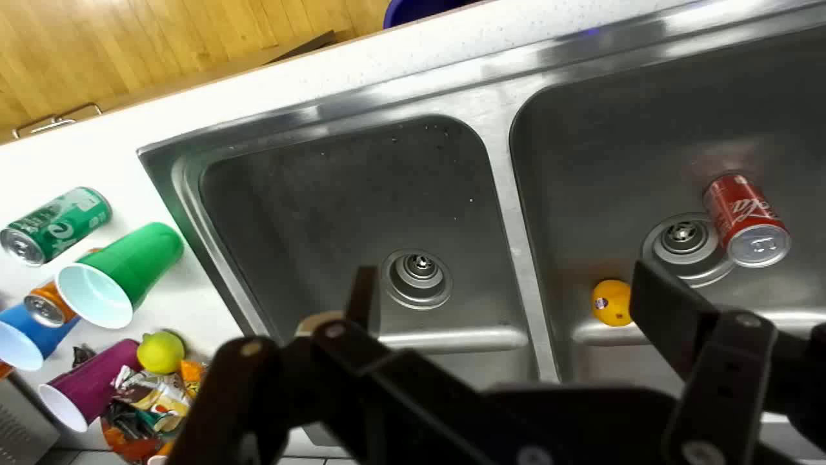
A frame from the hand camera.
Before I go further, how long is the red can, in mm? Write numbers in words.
One hundred fourteen millimetres
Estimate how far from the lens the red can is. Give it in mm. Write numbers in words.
Four hundred seventy-eight millimetres
